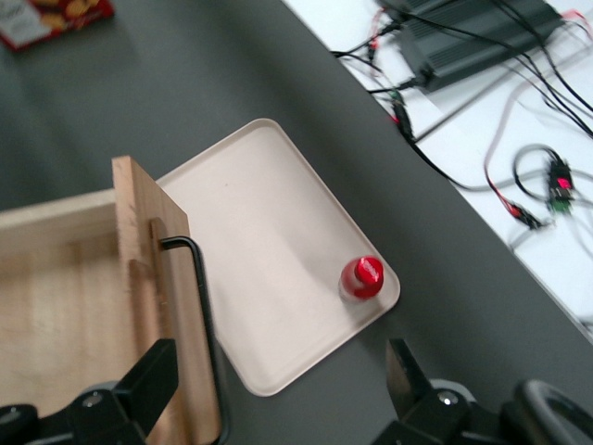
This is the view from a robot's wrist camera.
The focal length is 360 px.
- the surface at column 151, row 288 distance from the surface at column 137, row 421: 16.8 cm
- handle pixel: column 205, row 305
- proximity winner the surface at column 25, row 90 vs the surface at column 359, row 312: The surface at column 359, row 312
